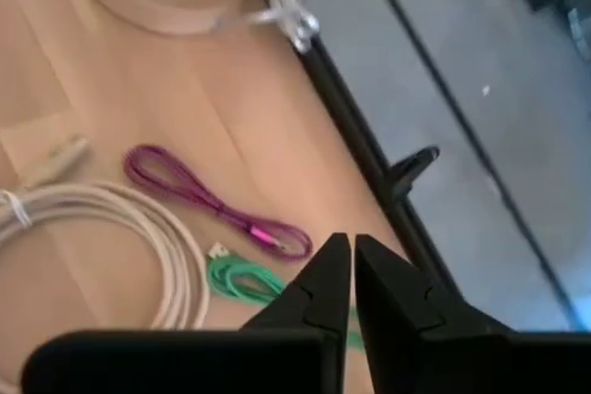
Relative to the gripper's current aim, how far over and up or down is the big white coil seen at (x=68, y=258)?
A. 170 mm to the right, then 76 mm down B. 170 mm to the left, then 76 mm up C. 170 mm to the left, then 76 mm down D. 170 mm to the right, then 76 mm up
C
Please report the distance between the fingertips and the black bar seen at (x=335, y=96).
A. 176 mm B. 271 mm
B
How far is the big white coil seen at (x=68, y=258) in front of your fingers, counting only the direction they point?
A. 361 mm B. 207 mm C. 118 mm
C
